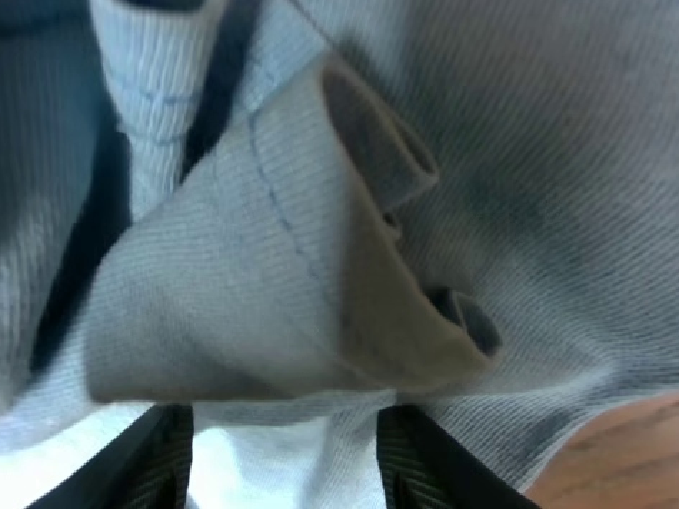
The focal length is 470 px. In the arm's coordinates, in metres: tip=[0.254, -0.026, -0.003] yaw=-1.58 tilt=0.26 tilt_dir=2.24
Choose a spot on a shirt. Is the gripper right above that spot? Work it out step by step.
Shirt: at (259, 266)
Spot straight below the gripper: (282, 420)
Error right in the picture ≈ -0.001 m
Error up in the picture ≈ 0.046 m
Picture right, in the arm's axes = (cos(yaw), sin(yaw)) = (cos(-1.58), sin(-1.58)) = (-0.009, -1.000)
Picture up, in the arm's axes = (-sin(yaw), cos(yaw)) = (1.000, -0.009)
Move = error right × picture right + error up × picture up = -0.001 × (-0.009, -1.000) + 0.046 × (1.000, -0.009) = (0.046, 0.001) m
Goal = tip + move = (0.254, -0.026) + (0.046, 0.001) = (0.300, -0.025) m
Distance to move = √(0.046² + 0.001²) = 0.046 m
Lined up (within 0.02 m)? 0.046 ≥ 0.02, so no
